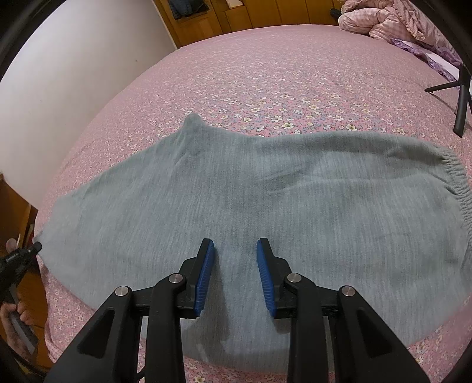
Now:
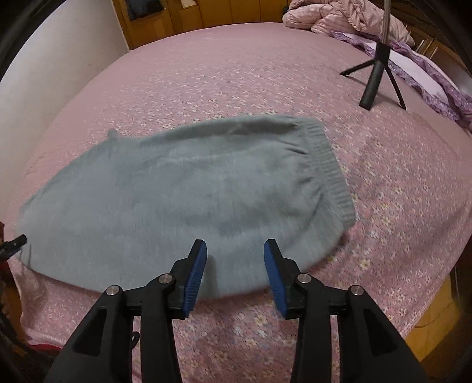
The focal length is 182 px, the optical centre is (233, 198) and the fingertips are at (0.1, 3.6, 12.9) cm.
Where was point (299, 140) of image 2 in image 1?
[448, 177]
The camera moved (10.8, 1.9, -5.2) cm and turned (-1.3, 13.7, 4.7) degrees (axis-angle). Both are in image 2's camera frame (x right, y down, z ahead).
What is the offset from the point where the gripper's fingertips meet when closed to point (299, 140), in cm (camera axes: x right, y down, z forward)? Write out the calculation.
In image 1: (448, 177)
Lens distortion: too large to triangulate
Depth by eye ≈ 18.1 cm
Right of the camera ≈ 7.1 cm
Down from the camera ≈ -6.3 cm
Offset = (right, down, depth) - fingertips = (7.1, -6.3, 18.1) - (0.1, 3.6, 12.9) = (7.0, -9.9, 5.2) cm
Would closing now pinch that exact spot? no
